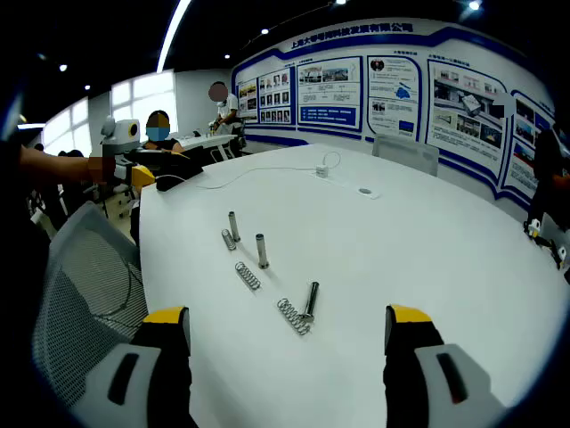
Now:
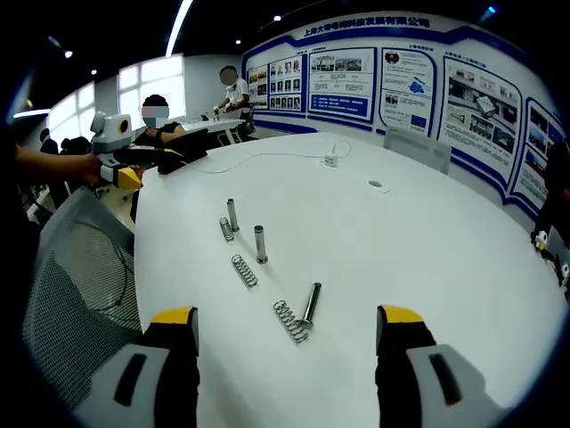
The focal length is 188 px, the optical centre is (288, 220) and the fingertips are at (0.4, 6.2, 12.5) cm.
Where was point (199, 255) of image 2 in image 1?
[203, 264]
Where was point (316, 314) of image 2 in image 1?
[316, 309]
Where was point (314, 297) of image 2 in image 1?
[313, 294]
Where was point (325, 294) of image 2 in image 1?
[323, 292]
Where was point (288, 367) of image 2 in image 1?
[293, 358]
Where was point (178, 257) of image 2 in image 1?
[184, 266]
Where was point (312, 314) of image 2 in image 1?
[312, 309]
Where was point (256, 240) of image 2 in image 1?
[258, 247]
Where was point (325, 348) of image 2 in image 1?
[327, 340]
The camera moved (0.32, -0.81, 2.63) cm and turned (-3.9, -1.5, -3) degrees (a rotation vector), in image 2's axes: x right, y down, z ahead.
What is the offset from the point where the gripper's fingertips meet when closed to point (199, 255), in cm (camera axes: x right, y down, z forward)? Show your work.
Same point in image 1: (203, 264)
Lens distortion: small
Corrected for the turn = (203, 264) rotated by (3.9, 1.5, 3) degrees = (208, 246)
Disparity in x = 208 − 199 = 9 px, too small to triangulate
Estimated depth ≈ 26.5 cm
Right of the camera ≈ -13.8 cm
Down from the camera ≈ 5.4 cm
From the fingertips = (right, down, depth) − fingertips = (-13.8, 5.4, 26.5) − (0.4, 6.2, 12.5) = (-14.2, -0.8, 14.0) cm
Between the fingers? no
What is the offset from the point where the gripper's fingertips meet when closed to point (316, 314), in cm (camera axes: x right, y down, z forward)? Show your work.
Same point in image 1: (316, 309)
Lens distortion: small
Corrected for the turn = (316, 309) rotated by (3.9, 1.5, 3) degrees = (316, 296)
Disparity in y = 296 − 314 = -18 px
Pixels from centre = 296 − 220 = 76 px
Depth = (focal length × move down − pixels from centre × move ahead) / disparity = (188 × (-0.81) − 76 × 2.63) / (-18) = (-152.28 − 199.88) / (-18) = -352.16 / (-18) = 19.6 cm
Right of the camera ≈ 3.3 cm
Down from the camera ≈ 10.8 cm
From the fingertips = (right, down, depth) − fingertips = (3.3, 10.8, 19.6) − (0.4, 6.2, 12.5) = (2.9, 4.6, 7.1) cm
Between the fingers? no
